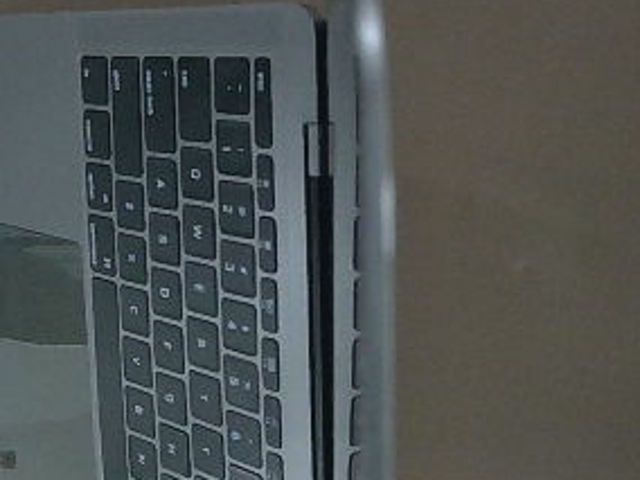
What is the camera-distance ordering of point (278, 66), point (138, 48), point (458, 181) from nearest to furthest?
point (278, 66) → point (138, 48) → point (458, 181)

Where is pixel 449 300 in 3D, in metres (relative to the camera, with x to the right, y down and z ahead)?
(0.048, 0.022, 0.387)

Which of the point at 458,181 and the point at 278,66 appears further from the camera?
the point at 458,181

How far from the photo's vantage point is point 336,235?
30.3 centimetres

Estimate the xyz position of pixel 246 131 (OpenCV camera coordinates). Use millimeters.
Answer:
(-22, -33, 316)

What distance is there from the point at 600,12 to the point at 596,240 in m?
0.077

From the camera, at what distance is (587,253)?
1.202 ft

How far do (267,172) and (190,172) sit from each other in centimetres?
3.7

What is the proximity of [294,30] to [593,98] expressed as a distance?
0.116 metres

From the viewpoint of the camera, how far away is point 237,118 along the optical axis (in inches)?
12.53

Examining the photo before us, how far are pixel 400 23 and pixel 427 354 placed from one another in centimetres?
12.2

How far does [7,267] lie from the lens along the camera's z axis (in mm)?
441

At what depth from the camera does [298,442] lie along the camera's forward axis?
0.318m

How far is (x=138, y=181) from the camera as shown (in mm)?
361

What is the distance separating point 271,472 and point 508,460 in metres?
0.105

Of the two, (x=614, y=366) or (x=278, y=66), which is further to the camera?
(x=614, y=366)

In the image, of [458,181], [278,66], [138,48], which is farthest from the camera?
[458,181]

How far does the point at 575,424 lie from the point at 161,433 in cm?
14.9

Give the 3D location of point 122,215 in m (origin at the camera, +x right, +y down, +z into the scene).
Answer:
(-0.070, -0.009, 0.370)

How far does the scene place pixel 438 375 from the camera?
39.3cm

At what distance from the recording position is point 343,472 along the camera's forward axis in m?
0.315

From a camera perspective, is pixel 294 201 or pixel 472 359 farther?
pixel 472 359

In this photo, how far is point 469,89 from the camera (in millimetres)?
371
